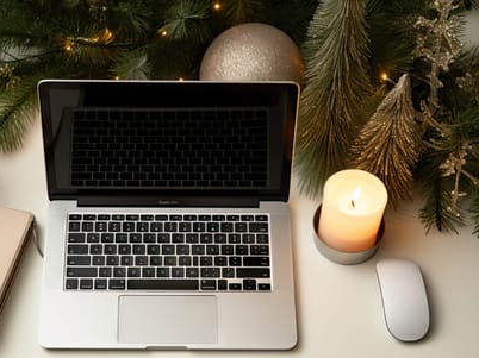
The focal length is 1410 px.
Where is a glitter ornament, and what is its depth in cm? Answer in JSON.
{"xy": [252, 56], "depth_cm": 182.2}
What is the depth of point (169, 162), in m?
1.81
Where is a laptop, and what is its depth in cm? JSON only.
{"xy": [167, 215], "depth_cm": 182.9}
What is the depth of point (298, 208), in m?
1.86
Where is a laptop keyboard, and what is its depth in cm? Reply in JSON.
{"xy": [167, 253], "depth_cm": 180.5}
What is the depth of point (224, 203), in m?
1.83
